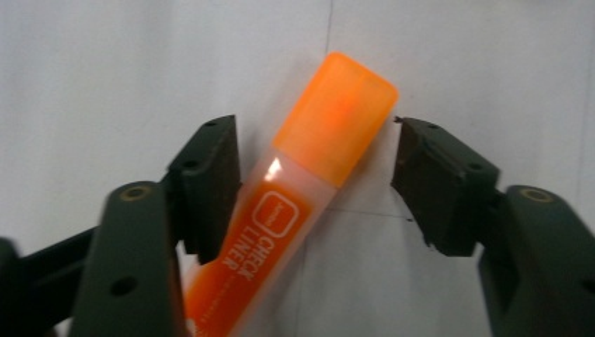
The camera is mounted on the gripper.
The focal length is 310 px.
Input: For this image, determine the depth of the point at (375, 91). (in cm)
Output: Maybe 9.1 centimetres.
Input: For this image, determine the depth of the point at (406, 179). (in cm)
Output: Its depth is about 9.0 centimetres.
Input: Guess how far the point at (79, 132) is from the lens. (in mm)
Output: Roughly 113 millimetres.
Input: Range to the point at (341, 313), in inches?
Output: Its depth is about 4.3 inches.
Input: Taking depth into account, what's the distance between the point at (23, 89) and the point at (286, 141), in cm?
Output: I get 10.6 centimetres.
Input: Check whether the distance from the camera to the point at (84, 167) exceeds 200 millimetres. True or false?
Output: False
